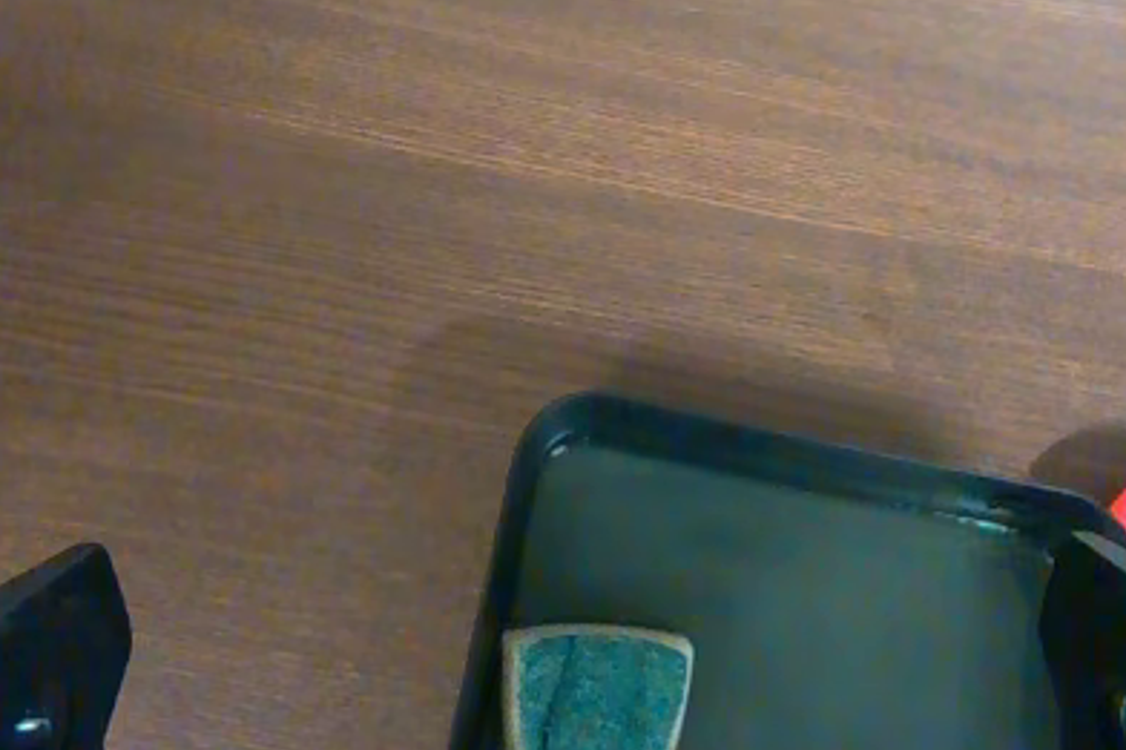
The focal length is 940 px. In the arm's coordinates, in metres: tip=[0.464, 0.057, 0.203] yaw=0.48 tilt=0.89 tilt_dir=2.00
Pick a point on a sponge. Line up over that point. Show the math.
Sponge: pixel (596, 699)
Spot straight below the gripper: (544, 657)
Gap right in the image ≈ 0.015 m
Gap up in the image ≈ -0.011 m
Image right, in the arm's axes = (cos(yaw), sin(yaw)) = (cos(0.48), sin(0.48)) = (0.887, 0.462)
Image up, in the arm's axes = (-sin(yaw), cos(yaw)) = (-0.462, 0.887)
Move = gap right × image right + gap up × image up = 0.015 × (0.887, 0.462) + (-0.011) × (-0.462, 0.887) = (0.018, -0.003) m
Target = tip + move = (0.464, 0.057) + (0.018, -0.003) = (0.482, 0.054) m
Distance to move = √(0.018² + (-0.003)²) = 0.018 m
Lined up already (within 0.02 m)? 0.018 < 0.02, so yes
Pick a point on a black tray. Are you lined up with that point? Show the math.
Black tray: pixel (820, 607)
Spot straight below the gripper: (544, 657)
Gap right in the image ≈ 0.088 m
Gap up in the image ≈ 0.015 m
Image right, in the arm's axes = (cos(yaw), sin(yaw)) = (cos(0.48), sin(0.48)) = (0.887, 0.462)
Image up, in the arm's axes = (-sin(yaw), cos(yaw)) = (-0.462, 0.887)
Move = gap right × image right + gap up × image up = 0.088 × (0.887, 0.462) + 0.015 × (-0.462, 0.887) = (0.071, 0.054) m
Target = tip + move = (0.464, 0.057) + (0.071, 0.054) = (0.535, 0.111) m
Distance to move = √(0.071² + 0.054²) = 0.089 m
Lined up (within 0.02 m)? 0.089 ≥ 0.02, so no
